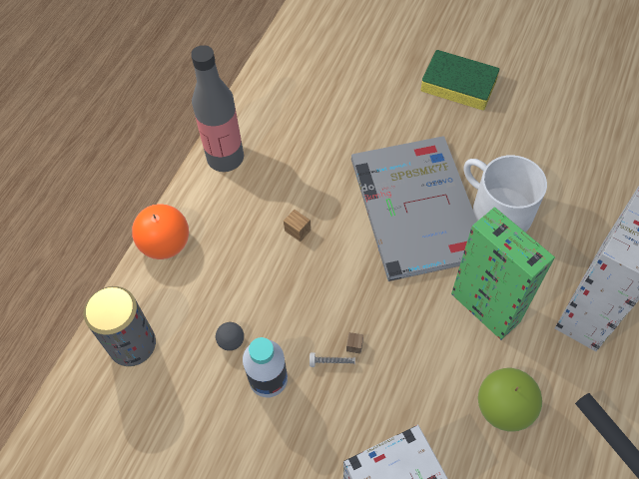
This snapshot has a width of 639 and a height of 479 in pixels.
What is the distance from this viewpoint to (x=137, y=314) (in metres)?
0.931

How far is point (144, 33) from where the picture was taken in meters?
2.376

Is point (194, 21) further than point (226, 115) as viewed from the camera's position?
Yes

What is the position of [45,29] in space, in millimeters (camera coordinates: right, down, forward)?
(-885, -679, 2395)

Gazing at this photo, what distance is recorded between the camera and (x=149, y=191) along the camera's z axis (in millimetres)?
2074

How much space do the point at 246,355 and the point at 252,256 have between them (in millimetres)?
205

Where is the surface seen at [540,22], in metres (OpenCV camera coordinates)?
(0.393, -0.386, 1.317)

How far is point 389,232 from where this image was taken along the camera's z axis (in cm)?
109.3

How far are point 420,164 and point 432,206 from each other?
7.8 cm

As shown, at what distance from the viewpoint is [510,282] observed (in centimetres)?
90.2

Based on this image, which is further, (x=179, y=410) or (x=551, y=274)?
(x=551, y=274)

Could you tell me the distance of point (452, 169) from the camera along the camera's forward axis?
1.146m

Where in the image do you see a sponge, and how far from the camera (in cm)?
[459, 79], 121.4 cm

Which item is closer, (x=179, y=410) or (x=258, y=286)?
(x=179, y=410)

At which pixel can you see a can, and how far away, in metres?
(120, 325), 0.911 metres

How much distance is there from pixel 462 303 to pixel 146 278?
1.498 ft

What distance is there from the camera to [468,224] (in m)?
1.097

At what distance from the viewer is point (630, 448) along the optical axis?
0.884 meters

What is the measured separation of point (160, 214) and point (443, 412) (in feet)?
1.558
